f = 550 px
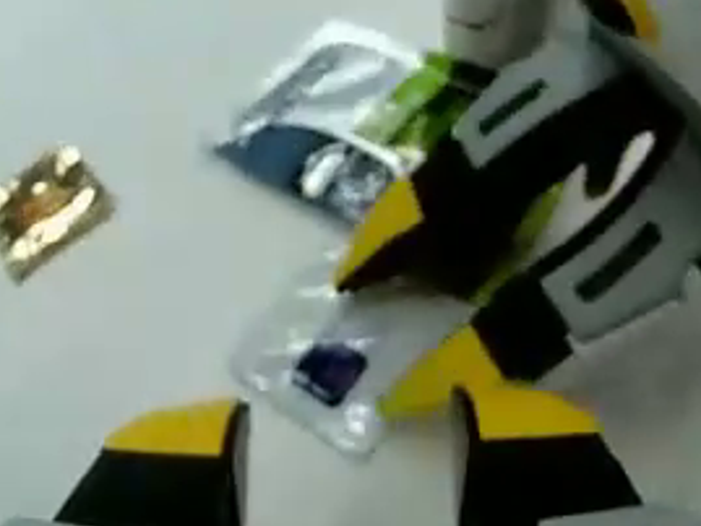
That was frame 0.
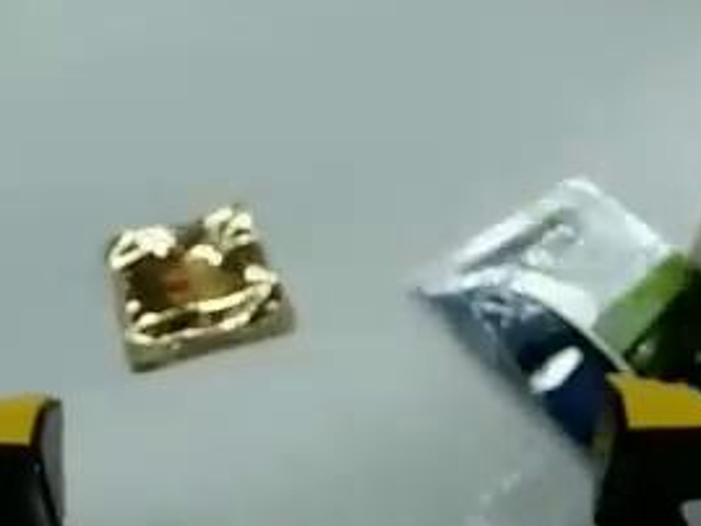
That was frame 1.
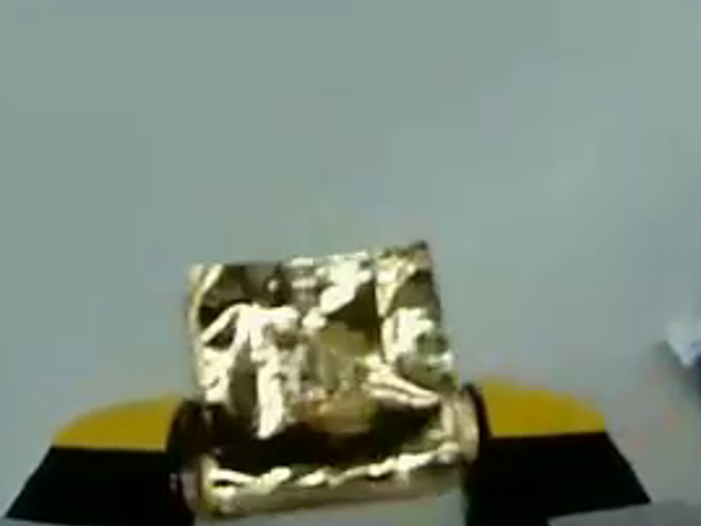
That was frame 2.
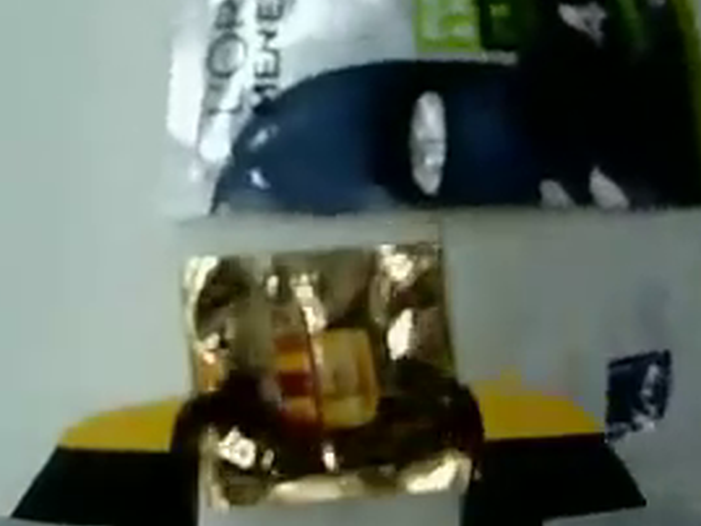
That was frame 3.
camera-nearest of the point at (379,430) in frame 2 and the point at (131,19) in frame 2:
The point at (379,430) in frame 2.
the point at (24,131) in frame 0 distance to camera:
10.9 inches.
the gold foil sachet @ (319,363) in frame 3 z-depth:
5.2 inches.
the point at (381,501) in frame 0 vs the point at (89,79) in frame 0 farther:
The point at (89,79) in frame 0.
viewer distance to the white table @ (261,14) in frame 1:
14.4 inches.
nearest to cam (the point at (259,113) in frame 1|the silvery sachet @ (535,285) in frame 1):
The silvery sachet @ (535,285) in frame 1.
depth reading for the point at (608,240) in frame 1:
9.6 inches.
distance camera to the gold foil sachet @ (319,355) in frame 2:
5.0 inches.
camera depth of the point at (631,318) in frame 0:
5.0 inches.
